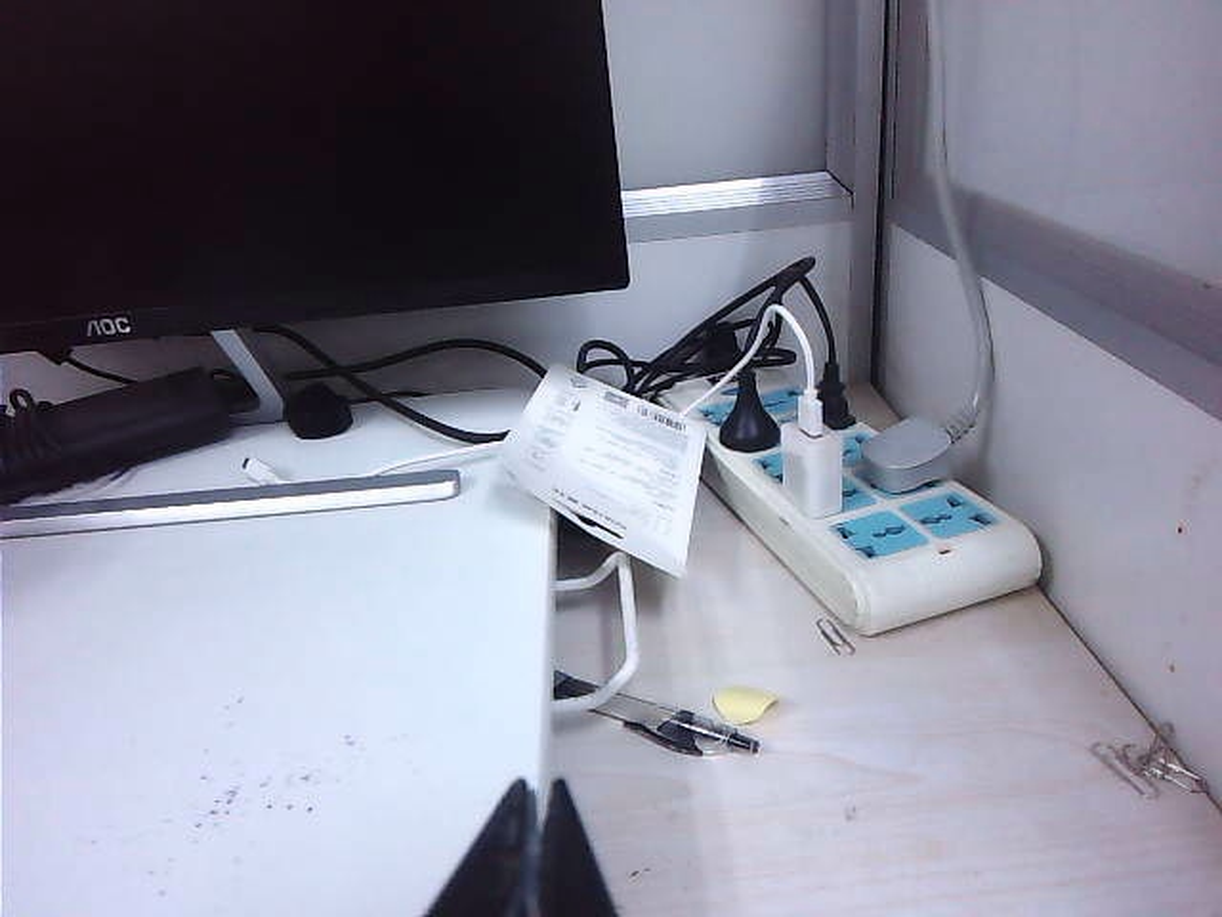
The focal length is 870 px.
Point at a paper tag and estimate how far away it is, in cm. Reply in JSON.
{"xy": [611, 469], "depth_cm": 45.4}
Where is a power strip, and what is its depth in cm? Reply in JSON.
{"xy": [869, 516], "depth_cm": 42.9}
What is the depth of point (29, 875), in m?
0.25
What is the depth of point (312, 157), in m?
0.42
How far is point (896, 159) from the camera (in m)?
0.57
